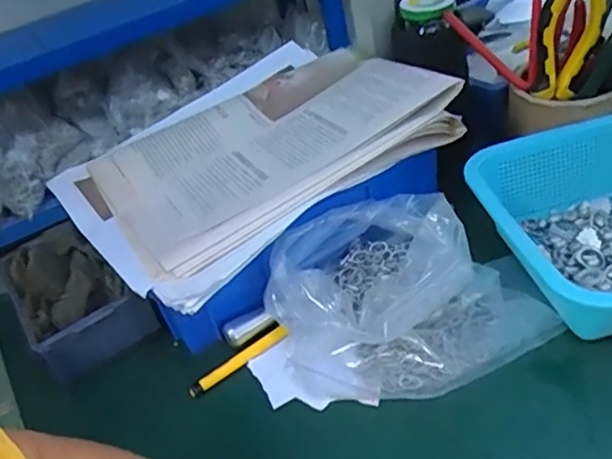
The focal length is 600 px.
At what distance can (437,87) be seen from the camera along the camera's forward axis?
1.545 ft

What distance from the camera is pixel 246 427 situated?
0.43 m

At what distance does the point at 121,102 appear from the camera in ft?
6.76

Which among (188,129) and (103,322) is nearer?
(103,322)

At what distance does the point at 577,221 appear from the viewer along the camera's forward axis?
1.655 feet

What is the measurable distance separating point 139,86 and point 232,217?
1.76m

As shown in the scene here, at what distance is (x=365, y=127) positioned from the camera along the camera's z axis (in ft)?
1.52

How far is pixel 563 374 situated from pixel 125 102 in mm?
1907

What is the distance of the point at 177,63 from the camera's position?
1842mm

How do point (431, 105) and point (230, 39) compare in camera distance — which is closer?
point (431, 105)

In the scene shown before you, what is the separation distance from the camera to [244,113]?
21.56 inches

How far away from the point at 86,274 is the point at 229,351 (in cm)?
14.0

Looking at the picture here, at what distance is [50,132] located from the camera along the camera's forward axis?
2.32 m

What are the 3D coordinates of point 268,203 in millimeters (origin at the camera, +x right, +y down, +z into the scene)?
(-27, -19, 439)

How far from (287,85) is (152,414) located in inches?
12.71

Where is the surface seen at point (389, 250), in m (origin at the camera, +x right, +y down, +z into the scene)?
(0.067, 0.017, 0.487)

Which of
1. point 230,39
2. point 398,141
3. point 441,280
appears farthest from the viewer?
point 230,39

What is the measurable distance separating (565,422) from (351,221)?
212mm

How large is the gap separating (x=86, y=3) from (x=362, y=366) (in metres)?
2.06

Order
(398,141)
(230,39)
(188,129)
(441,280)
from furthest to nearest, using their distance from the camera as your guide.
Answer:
(230,39), (188,129), (398,141), (441,280)

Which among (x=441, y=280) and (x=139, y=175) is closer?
(x=441, y=280)

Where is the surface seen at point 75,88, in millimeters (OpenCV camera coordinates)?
(-917, -562, 2394)

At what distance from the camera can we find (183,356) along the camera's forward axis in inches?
19.27
